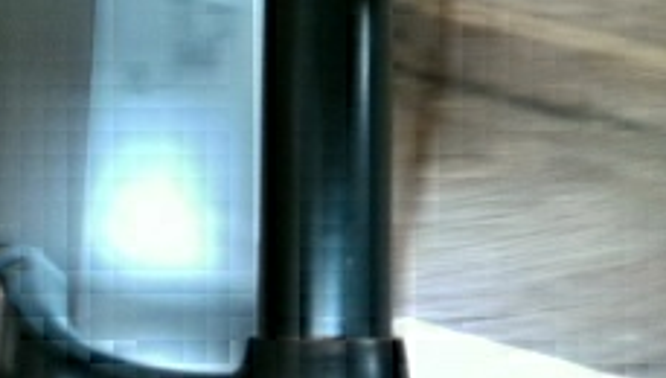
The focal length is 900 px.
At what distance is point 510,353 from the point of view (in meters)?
0.209

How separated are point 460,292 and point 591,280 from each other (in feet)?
0.101

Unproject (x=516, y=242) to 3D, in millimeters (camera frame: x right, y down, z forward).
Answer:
(43, 12, 213)

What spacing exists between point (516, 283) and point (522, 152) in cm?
3.1

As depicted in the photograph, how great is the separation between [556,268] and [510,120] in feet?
0.119

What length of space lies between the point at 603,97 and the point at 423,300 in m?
0.066

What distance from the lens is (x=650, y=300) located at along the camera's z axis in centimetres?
21.3

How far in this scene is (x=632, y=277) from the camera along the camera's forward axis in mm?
214

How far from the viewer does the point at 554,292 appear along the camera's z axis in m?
0.212

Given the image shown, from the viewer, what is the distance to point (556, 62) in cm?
21.8

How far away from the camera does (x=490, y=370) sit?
209 millimetres

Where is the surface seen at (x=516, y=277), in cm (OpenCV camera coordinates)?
(4.2, 2.0, 21.2)

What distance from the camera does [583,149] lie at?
216 millimetres

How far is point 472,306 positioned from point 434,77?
0.179 ft

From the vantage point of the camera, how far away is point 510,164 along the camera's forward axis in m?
0.215

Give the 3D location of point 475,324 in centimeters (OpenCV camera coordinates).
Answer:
(3.2, 3.1, 21.0)

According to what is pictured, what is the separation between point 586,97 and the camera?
0.218m
